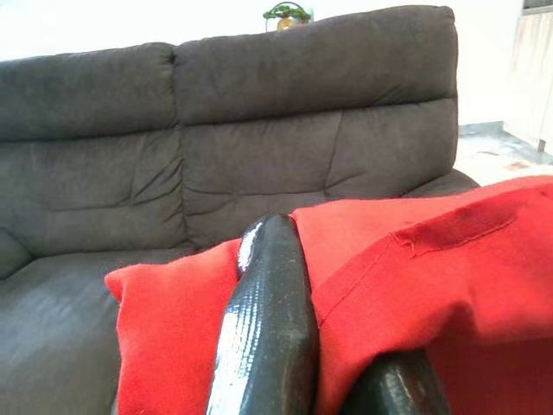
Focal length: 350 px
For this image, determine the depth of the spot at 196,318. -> Around 7.6 centimetres
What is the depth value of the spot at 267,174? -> Around 83.4 centimetres
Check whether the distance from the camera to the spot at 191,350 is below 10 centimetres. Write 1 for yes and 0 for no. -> 1
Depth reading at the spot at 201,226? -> Around 88.0 centimetres
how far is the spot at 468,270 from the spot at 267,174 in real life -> Around 78.0 centimetres
